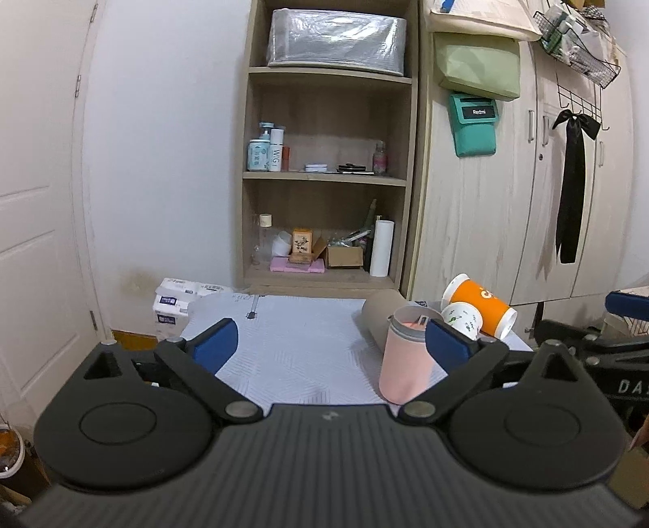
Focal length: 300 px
Question: what depth is the spot at (402,243) at
Tell me briefly.
Answer: 35.1 inches.

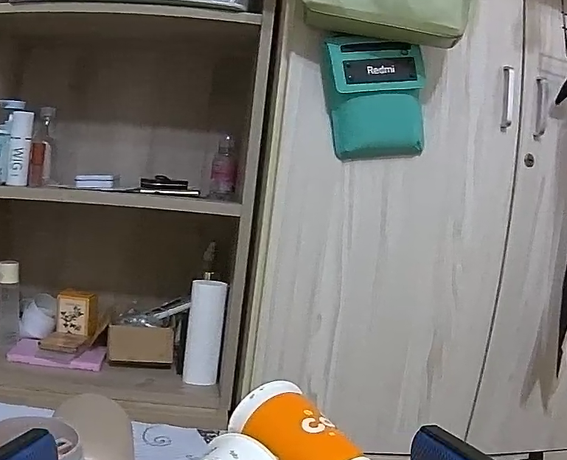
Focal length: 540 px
Question: what depth is the spot at (14,410) at
Tell me briefly.
Answer: 20.3 inches.

